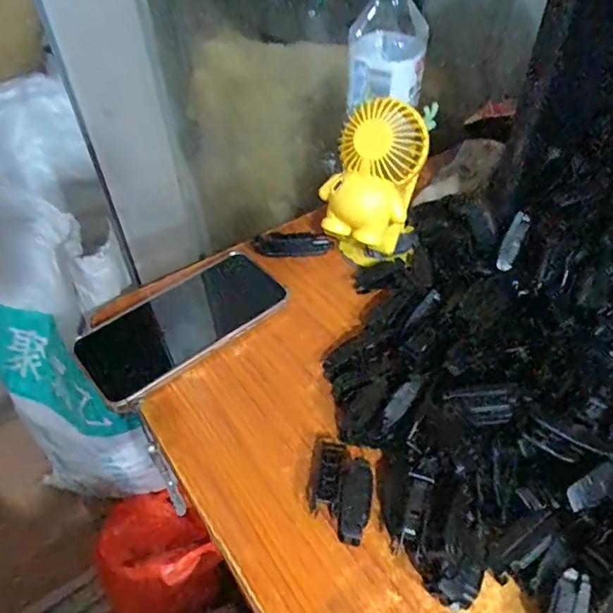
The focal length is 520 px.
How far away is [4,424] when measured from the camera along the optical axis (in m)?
1.011

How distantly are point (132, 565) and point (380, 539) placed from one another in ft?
1.653

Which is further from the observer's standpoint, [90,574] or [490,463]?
[90,574]

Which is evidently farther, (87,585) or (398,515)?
(87,585)

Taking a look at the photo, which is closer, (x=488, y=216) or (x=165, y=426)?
(x=165, y=426)

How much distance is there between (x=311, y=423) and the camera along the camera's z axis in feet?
1.216

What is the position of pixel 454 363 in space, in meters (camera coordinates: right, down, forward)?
(0.098, 0.038, 0.345)

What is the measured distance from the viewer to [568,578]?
10.77 inches

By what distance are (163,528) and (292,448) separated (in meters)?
0.538

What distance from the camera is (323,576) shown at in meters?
0.300

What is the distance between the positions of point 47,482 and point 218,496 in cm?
78.9

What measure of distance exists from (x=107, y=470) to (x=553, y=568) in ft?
1.924

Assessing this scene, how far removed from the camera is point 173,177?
17.65 inches

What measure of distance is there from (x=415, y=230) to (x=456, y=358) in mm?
179

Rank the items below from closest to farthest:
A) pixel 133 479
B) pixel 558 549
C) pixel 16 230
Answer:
pixel 558 549 → pixel 16 230 → pixel 133 479

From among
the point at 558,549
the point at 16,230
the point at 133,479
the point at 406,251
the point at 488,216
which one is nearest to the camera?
the point at 558,549

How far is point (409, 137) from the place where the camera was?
15.29 inches

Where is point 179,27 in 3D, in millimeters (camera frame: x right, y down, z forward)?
(-146, -321, 598)

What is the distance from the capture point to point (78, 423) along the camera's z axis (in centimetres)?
61.1

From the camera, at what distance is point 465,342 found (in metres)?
0.351

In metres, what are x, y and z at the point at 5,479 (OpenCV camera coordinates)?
(-0.567, 0.325, 0.978)

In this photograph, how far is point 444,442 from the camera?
0.316m

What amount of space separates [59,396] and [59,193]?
0.283 metres
